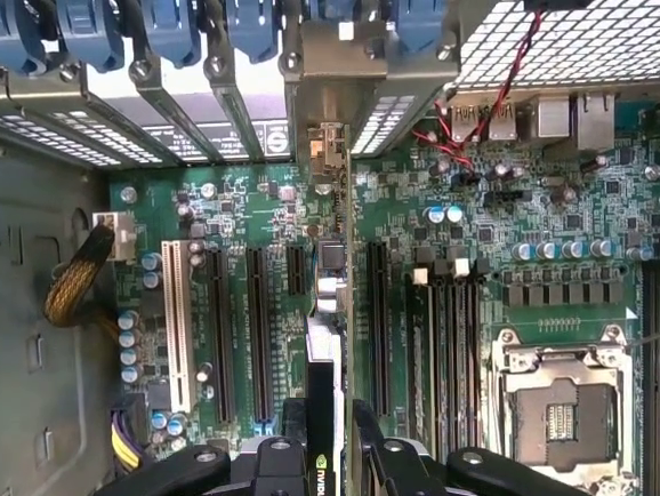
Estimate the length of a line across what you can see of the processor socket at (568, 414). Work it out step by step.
True span ≈ 7.5 cm
Edges: (491, 417), (632, 413)
Span in pixels = √((632 − 491)² + (417 − 413)²) = 141 px
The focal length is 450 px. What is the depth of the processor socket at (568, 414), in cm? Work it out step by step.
Distance = focal length × true span ÷ span in pixels = 450 × 7.5 ÷ 141 = 23.9 cm
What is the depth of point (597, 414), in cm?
23.5
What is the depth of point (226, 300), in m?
0.230
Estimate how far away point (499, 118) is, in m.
0.211
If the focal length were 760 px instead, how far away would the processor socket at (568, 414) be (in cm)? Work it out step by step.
Distance = focal length × true span ÷ span in pixels = 760 × 7.5 ÷ 141 = 40.4 cm
